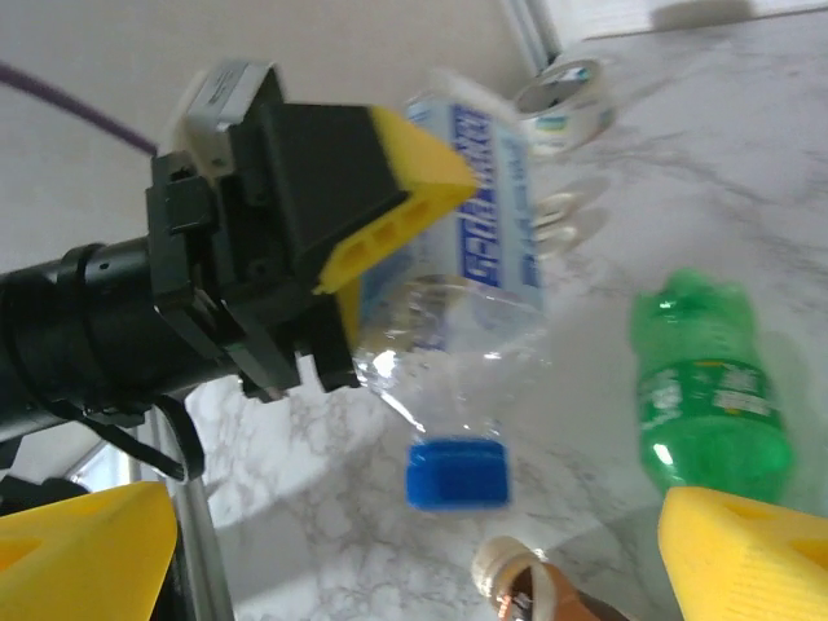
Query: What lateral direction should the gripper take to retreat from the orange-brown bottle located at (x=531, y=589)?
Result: left
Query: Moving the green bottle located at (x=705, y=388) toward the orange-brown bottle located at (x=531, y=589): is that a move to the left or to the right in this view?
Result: left
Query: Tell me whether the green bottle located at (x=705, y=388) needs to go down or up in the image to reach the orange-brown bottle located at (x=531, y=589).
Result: down
